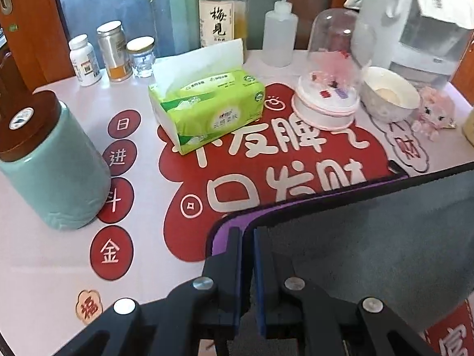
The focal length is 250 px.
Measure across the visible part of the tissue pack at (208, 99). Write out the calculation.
Real size ≈ 8.1 cm
Edge pixels: (204, 77), (215, 139)
Size in the image = √((215 − 204)² + (139 − 77)²) = 63 px
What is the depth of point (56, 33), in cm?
37.0
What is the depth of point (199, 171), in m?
0.31
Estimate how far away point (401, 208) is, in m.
0.18
